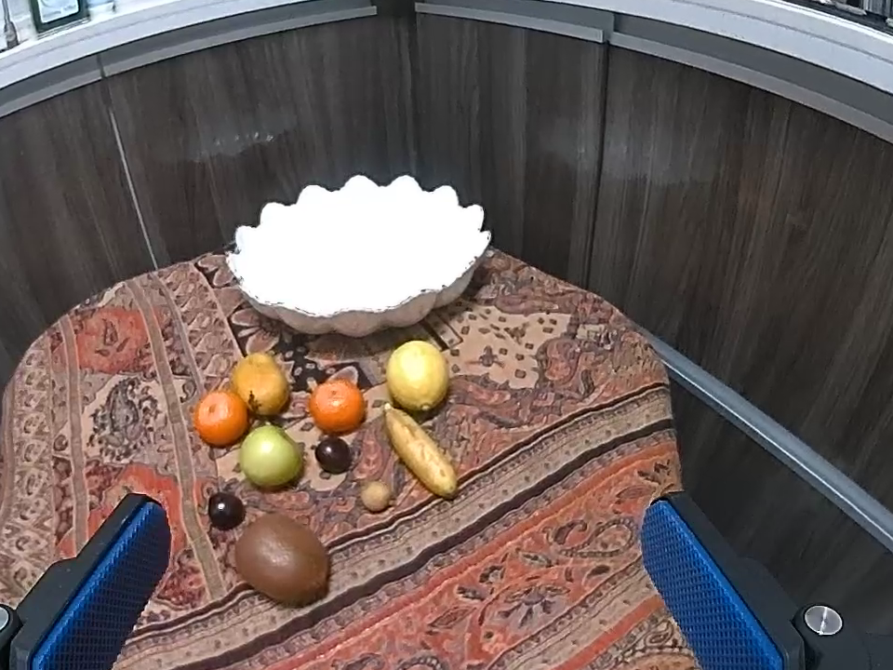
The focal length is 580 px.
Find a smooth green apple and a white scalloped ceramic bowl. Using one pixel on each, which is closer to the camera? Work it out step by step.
Smooth green apple: at (269, 457), depth ~ 42.1 cm
White scalloped ceramic bowl: at (357, 268), depth ~ 67.3 cm
Comparison: 42.1 < 67.3
Answer: smooth green apple
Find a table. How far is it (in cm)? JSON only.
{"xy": [490, 629], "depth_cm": 32.4}
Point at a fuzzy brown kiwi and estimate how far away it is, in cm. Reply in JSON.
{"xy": [283, 561], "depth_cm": 33.9}
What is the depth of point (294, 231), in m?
0.70
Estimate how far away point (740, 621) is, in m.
0.07
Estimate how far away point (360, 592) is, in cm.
36.1
